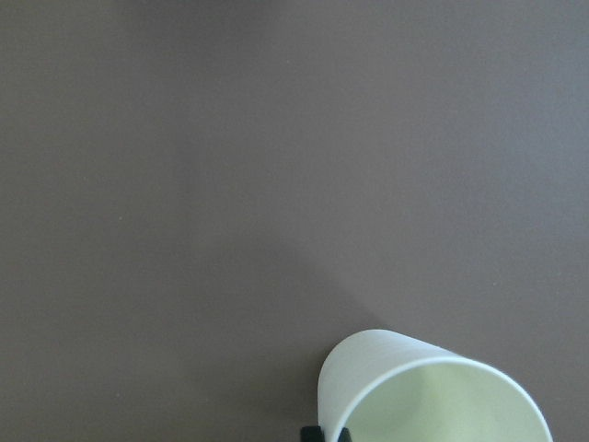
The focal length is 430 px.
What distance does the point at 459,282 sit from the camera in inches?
9.06

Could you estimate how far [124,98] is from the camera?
0.659 feet

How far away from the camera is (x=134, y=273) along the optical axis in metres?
0.20

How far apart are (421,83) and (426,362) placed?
0.465ft

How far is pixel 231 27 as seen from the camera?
21.0 centimetres

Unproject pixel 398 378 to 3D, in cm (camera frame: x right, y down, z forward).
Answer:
(5.1, 7.7, 21.2)

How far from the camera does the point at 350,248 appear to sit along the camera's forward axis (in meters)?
0.22

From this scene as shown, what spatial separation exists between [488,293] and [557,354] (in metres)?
0.06

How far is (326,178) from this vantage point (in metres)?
0.22

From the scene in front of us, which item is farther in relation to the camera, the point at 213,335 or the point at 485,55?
the point at 485,55

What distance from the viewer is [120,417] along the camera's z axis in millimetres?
199

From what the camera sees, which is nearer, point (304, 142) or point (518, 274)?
point (304, 142)

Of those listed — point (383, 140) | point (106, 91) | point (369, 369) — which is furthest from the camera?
point (383, 140)

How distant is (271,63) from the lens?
0.700 ft

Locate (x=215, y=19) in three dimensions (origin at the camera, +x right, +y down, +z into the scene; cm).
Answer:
(-3.9, -9.9, 20.9)

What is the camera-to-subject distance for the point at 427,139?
0.23m

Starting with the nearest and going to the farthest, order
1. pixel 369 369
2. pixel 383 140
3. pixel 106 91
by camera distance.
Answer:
pixel 369 369 < pixel 106 91 < pixel 383 140

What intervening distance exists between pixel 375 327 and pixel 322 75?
132mm

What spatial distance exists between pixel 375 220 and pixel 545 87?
4.97 inches

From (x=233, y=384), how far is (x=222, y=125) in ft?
0.41

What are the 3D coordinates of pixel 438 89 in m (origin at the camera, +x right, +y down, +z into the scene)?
(0.077, -0.072, 0.229)

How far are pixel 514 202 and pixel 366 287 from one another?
0.10 meters

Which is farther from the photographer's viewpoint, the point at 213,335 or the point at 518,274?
the point at 518,274
